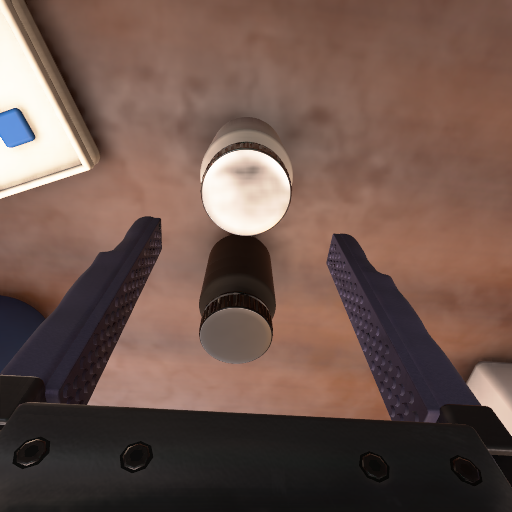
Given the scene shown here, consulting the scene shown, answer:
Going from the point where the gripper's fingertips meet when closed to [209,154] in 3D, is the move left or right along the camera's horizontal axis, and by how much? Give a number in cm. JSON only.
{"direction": "left", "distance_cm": 2.2}

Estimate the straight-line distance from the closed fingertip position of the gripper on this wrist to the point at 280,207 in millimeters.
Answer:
29

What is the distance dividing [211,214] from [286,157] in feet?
0.185

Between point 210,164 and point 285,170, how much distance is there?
3.8cm

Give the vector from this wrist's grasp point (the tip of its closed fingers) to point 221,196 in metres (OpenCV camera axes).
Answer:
(-0.013, -0.024, 0.012)

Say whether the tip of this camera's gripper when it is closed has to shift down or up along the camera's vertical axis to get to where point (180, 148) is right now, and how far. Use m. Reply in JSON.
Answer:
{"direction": "up", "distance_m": 0.076}

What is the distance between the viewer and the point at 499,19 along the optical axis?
23.5cm

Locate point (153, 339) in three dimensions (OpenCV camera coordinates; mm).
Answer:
(-105, 86, 356)

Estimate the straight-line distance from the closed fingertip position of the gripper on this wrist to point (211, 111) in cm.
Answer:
13.8

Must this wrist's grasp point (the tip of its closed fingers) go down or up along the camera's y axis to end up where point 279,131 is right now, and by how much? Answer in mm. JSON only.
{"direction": "up", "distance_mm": 88}

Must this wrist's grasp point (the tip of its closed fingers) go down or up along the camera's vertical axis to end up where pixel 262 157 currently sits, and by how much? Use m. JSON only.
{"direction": "up", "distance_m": 0.041}

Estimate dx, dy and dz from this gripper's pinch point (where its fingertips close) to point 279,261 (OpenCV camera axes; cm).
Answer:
(2.6, 1.2, 14.9)

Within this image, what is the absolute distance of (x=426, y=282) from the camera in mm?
331

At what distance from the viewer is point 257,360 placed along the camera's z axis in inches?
14.66

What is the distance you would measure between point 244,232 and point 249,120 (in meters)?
0.092

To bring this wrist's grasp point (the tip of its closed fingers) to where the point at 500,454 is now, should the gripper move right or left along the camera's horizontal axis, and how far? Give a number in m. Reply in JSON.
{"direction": "right", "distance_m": 0.054}

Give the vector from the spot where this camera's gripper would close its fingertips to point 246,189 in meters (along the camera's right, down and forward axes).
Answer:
(0.000, -0.027, 0.010)

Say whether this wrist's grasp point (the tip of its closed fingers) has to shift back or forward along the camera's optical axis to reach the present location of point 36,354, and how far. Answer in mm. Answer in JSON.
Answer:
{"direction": "back", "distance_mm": 88}

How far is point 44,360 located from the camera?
0.079 metres

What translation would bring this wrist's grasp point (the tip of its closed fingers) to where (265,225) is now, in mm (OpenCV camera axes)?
(10, -9, 20)
